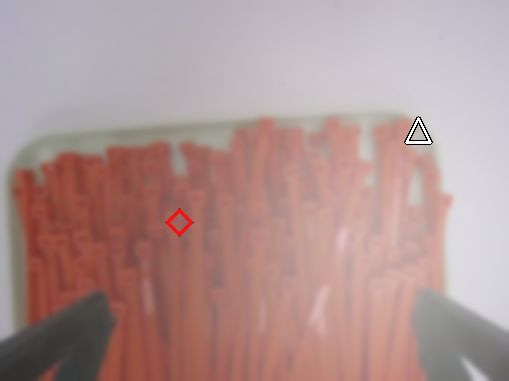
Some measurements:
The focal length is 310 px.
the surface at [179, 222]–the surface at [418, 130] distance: 15.2 cm
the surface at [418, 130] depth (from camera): 18.8 cm
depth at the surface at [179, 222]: 17.2 cm
